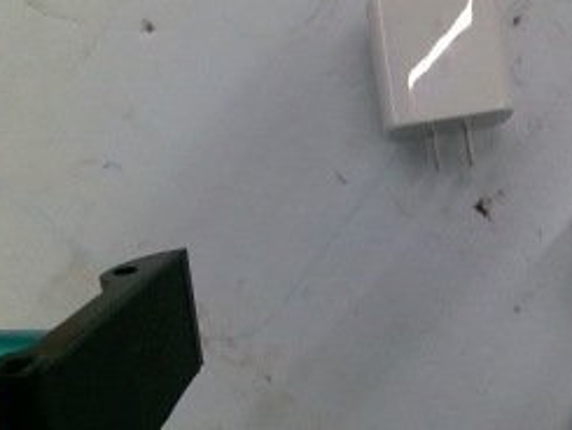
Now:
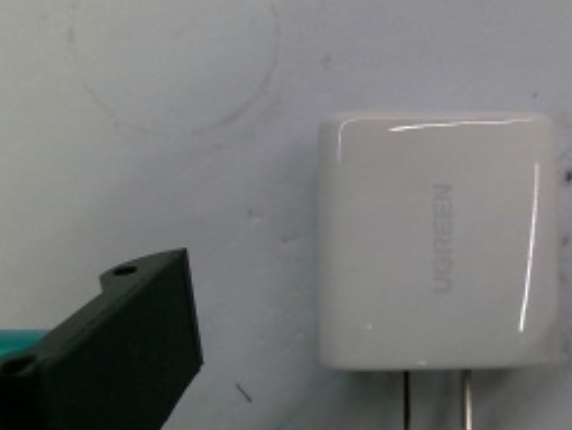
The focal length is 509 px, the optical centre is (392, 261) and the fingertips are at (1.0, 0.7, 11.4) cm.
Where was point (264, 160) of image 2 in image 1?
[333, 41]
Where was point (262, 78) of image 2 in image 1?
out of view
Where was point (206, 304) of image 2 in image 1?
[310, 133]
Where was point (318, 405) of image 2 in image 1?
[386, 179]
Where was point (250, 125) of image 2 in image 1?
[322, 22]
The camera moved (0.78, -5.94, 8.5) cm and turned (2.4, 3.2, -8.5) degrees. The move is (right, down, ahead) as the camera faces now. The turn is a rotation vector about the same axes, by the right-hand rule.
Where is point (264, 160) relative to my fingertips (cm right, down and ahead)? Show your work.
In image 1: (333, 41)
Lens distortion: small
Without the rotation = (333, 41) rotated by (-2.4, -3.2, 8.5) degrees = (337, 56)
Shift in y = 56 - 160 = -104 px
Pixels from centre = 56 - 261 = -205 px
Depth = (focal length * move down - pixels from centre * move ahead) / shift = (509 * (-5.94) - (-205) * 8.5) / (-104) = (-3023.46 - (-1742.5)) / (-104) = -1280.96 / (-104) = 12.3 cm
Right of the camera = (x - centre x) * depth / focal length = (264 - 392) * 12.3 / 509 = -3.1 cm
Down from the camera = (y - centre y) * depth / focal length = (160 - 261) * 12.3 / 509 = -2.4 cm
Offset = (right, down, depth) - fingertips = (-3.1, -2.4, 12.3) - (1.0, 0.7, 11.4) = (-4.1, -3.1, 0.9) cm
Between the fingers? no
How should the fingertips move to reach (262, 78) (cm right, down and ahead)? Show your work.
In image 1: out of view, so can't triangulate
Estimated depth ~ 12.1 cm
Right of the camera = (x - centre x) * depth / focal length = (262 - 392) * 12.1 / 509 = -3.1 cm
Down from the camera = (y - centre y) * depth / focal length = (78 - 261) * 12.1 / 509 = -4.4 cm
Offset = (right, down, depth) - fingertips = (-3.1, -4.4, 12.1) - (1.0, 0.7, 11.4) = (-4.1, -5.1, 0.7) cm
Between the fingers? no
